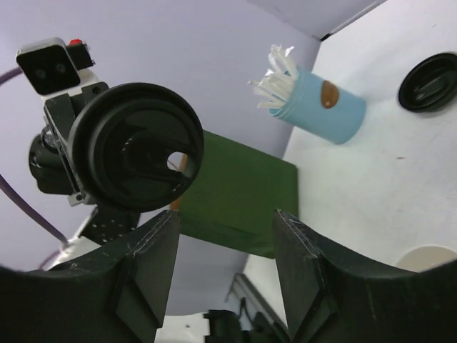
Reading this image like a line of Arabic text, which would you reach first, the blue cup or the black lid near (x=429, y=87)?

the black lid

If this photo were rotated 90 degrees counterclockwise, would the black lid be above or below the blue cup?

above

